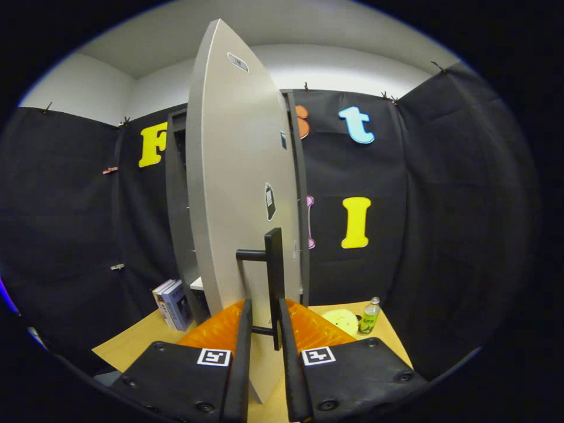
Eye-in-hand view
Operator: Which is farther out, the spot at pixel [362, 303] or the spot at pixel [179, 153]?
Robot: The spot at pixel [362, 303]
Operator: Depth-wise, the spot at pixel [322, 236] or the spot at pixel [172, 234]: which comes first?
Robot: The spot at pixel [172, 234]
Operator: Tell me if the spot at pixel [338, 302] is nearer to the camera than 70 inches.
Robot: Yes
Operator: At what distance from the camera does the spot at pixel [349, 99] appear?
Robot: ~35 inches
